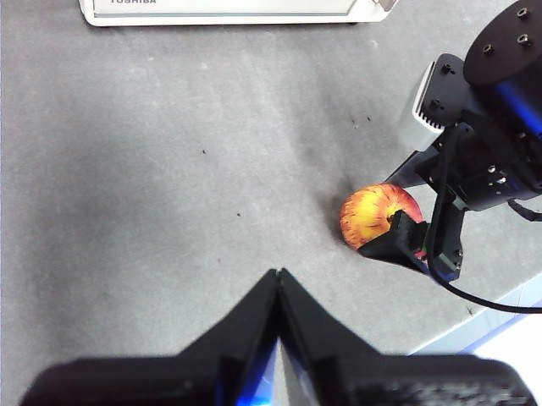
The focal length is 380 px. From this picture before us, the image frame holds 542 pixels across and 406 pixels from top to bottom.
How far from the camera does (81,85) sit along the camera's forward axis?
0.362 meters

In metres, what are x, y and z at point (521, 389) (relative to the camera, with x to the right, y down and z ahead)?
(0.033, 0.025, 0.051)

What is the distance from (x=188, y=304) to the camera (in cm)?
32.3

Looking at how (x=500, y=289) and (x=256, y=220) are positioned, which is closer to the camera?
(x=256, y=220)

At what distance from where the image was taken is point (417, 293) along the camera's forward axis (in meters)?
0.405

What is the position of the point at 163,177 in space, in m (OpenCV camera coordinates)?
(-0.106, -0.024, 0.357)

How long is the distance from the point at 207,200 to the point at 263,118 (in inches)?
4.67

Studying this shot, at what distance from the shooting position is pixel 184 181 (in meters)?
0.362

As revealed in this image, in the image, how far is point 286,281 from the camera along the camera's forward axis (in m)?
0.118

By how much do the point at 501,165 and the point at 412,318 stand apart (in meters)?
0.188

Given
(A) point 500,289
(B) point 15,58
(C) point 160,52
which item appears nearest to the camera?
(B) point 15,58

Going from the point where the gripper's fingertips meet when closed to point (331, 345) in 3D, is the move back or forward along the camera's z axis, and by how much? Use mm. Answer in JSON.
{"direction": "back", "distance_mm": 42}

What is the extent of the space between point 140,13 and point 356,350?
39.0 centimetres

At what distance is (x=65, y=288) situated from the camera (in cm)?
29.7

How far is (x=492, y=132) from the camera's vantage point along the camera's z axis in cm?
26.6

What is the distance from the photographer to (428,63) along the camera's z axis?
0.552 metres

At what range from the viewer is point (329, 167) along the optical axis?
428mm

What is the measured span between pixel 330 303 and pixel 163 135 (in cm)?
22.8

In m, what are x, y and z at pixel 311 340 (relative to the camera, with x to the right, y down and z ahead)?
(0.007, 0.030, 0.083)

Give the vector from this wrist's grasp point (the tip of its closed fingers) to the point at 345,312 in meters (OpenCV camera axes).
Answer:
(0.065, 0.075, 0.247)

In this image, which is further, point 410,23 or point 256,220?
point 410,23

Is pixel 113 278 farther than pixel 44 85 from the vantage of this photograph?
No

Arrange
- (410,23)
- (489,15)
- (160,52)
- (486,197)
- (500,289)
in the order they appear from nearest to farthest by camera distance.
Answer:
(486,197), (160,52), (500,289), (410,23), (489,15)

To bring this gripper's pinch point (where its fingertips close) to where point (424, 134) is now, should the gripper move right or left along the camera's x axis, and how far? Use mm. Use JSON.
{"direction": "right", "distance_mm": 104}

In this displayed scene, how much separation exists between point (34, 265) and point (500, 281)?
1.559 feet

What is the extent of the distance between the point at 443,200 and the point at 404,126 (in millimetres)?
70

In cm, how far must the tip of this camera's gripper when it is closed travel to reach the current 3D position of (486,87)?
20.8
